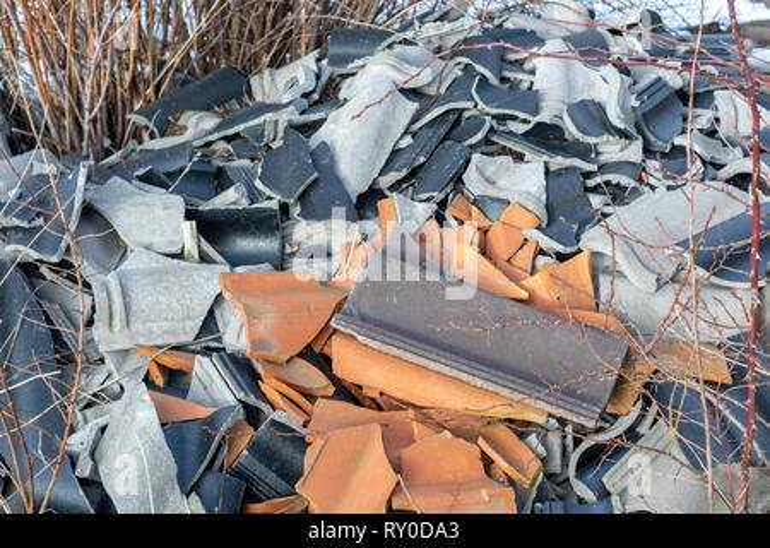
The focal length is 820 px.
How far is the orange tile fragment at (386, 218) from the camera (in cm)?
371.7
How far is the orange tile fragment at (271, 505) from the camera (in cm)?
275.2
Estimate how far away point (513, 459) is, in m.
2.90
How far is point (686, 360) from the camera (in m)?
3.13
